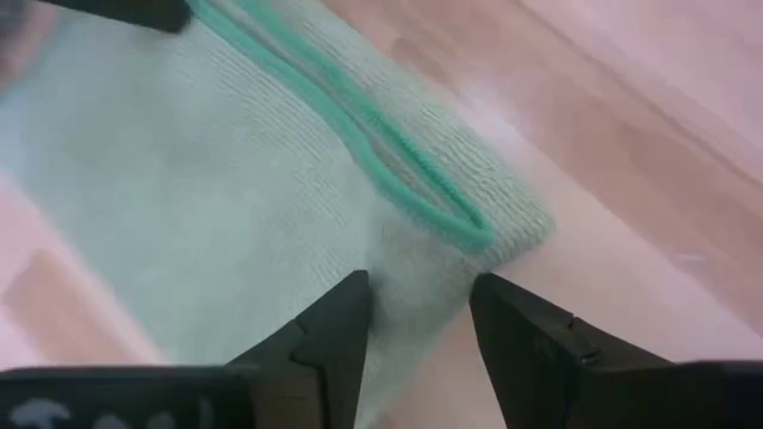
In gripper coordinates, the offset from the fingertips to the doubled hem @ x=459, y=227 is 0.6 in right, 0.4 in up and 0.8 in forward.
